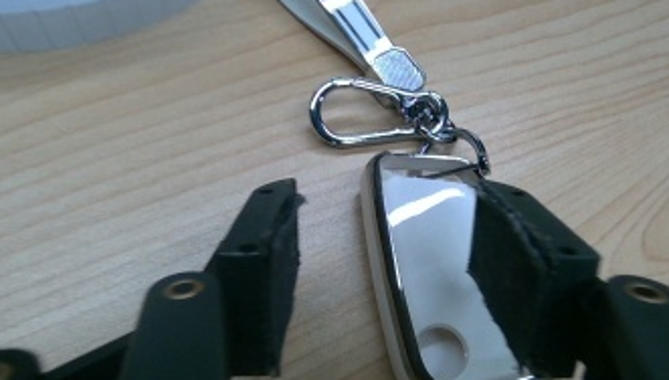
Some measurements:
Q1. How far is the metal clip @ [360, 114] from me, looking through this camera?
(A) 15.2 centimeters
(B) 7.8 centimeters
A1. (A) 15.2 centimeters

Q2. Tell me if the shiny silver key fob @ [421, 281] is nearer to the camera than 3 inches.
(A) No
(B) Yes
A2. (A) No

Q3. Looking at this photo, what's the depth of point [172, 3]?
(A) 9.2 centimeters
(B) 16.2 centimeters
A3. (B) 16.2 centimeters

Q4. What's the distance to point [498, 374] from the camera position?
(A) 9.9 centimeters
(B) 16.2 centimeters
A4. (A) 9.9 centimeters

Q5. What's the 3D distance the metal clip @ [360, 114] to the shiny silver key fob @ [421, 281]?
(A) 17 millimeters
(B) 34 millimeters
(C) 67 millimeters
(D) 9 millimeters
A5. (C) 67 millimeters

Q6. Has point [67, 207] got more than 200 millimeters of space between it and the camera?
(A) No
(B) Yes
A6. (A) No

